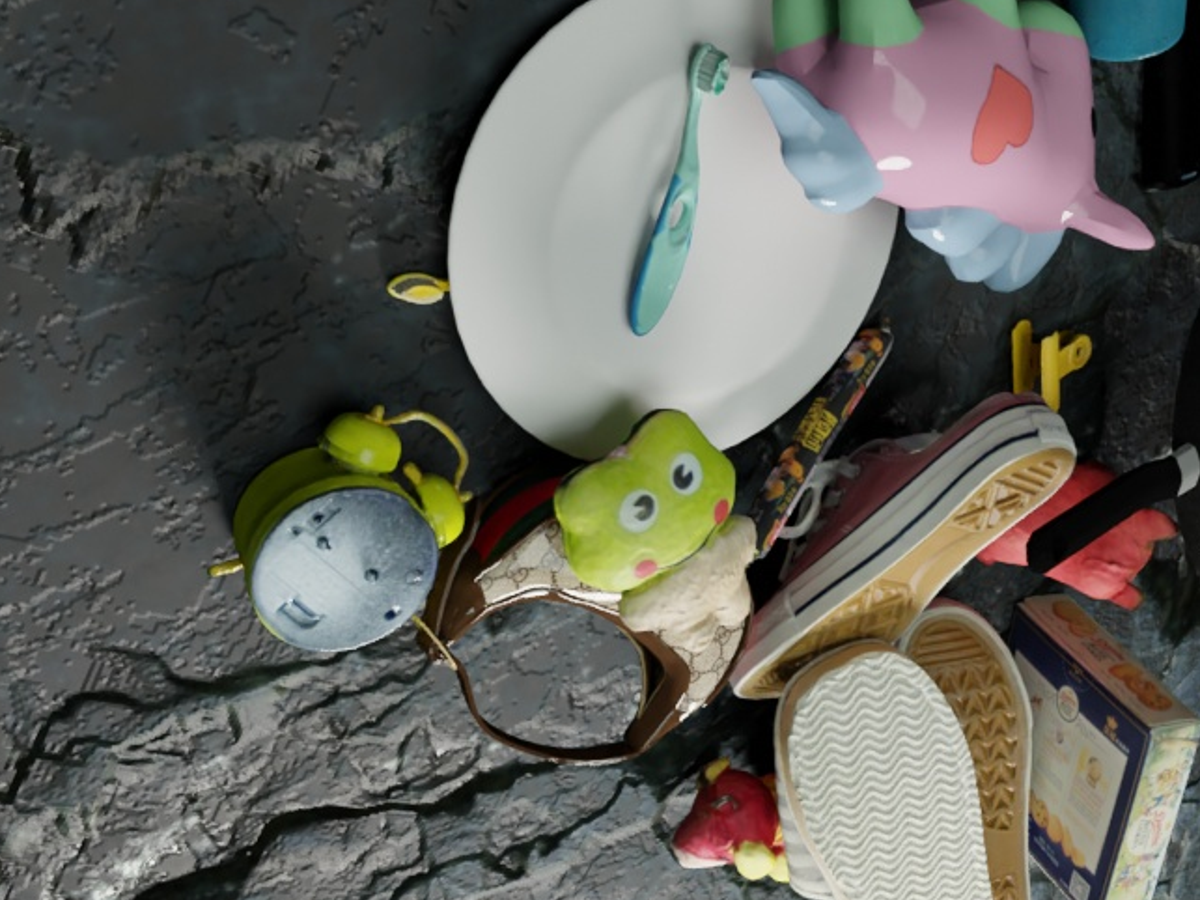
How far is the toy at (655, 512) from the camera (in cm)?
79.2
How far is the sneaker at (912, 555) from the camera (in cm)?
90.5
